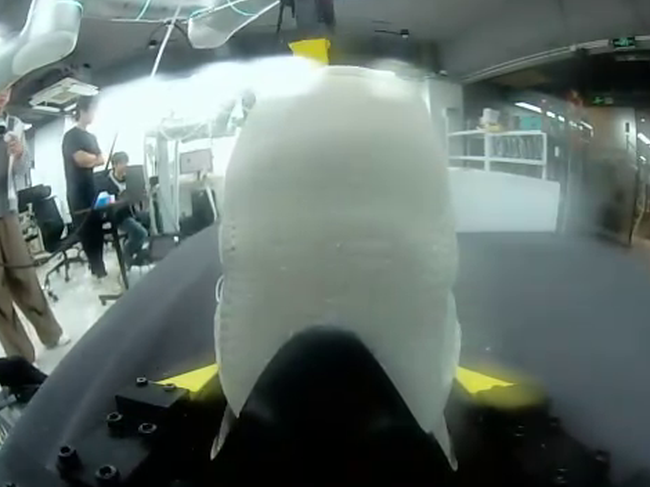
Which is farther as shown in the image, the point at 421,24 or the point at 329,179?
the point at 421,24

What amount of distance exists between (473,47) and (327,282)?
5200mm

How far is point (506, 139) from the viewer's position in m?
3.21

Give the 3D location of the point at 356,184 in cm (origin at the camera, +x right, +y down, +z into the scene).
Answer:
(0.8, -1.5, 7.2)

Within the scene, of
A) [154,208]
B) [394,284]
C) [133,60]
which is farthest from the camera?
[133,60]

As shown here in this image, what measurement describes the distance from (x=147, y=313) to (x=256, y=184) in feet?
0.63

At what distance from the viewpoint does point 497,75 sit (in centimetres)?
362.2

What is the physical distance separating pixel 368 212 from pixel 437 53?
574.5 centimetres

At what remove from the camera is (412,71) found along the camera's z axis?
4261mm

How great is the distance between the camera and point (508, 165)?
3.29 m

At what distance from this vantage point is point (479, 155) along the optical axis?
13.227 ft

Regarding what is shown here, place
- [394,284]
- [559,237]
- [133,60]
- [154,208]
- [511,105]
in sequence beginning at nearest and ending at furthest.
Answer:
[394,284], [559,237], [154,208], [133,60], [511,105]

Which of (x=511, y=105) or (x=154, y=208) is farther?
(x=511, y=105)

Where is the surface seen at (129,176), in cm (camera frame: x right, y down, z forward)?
(-160.0, -57.6, 196.2)

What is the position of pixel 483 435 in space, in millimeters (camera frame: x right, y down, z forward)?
(43, 52, 58)

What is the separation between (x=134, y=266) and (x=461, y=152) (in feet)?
16.24

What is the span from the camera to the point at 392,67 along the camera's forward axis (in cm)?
420.5

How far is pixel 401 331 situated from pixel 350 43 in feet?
16.96

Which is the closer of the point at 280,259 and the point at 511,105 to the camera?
the point at 280,259

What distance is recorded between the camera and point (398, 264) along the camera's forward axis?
0.07 meters

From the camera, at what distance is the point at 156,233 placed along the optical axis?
1.93 metres

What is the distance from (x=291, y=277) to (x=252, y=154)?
34mm

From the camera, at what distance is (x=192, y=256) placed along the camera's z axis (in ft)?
1.13
